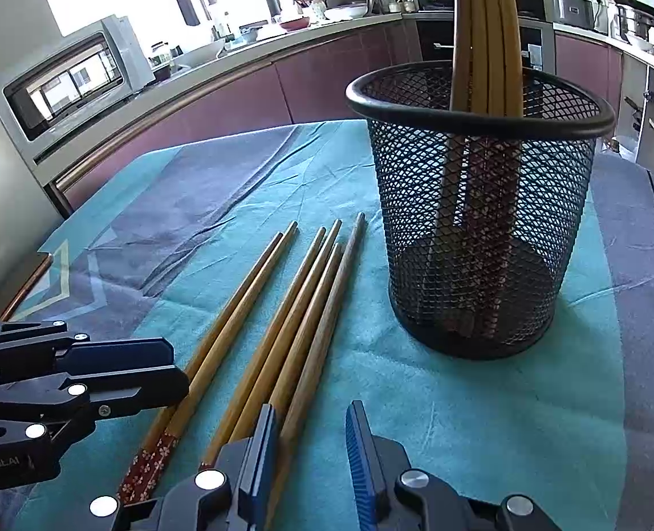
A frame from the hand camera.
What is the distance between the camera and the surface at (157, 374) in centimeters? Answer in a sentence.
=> From the look of it, the surface at (157, 374) is 12.6cm from the camera.
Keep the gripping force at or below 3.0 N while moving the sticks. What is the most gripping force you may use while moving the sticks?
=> The gripping force may be at most 3.0 N.
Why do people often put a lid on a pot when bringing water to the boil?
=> A lid keeps heat in, so the water boils sooner.
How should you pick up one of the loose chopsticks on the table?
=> Close the jaws gently across the middle of a single stick, keeping clear of its neighbours.
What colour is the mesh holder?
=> Black
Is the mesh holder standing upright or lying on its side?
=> Standing upright
